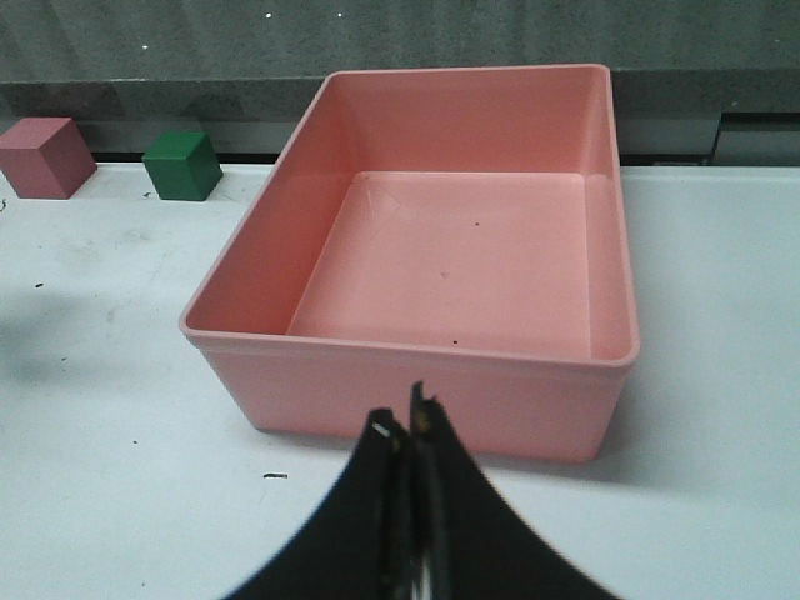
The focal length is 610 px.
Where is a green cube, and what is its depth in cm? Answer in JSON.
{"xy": [181, 163], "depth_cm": 58.1}
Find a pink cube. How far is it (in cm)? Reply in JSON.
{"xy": [45, 159], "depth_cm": 61.0}
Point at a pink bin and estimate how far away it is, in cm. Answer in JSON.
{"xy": [431, 236], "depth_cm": 52.5}
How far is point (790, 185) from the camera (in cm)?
52.7
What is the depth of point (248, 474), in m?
0.383
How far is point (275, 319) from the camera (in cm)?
44.5
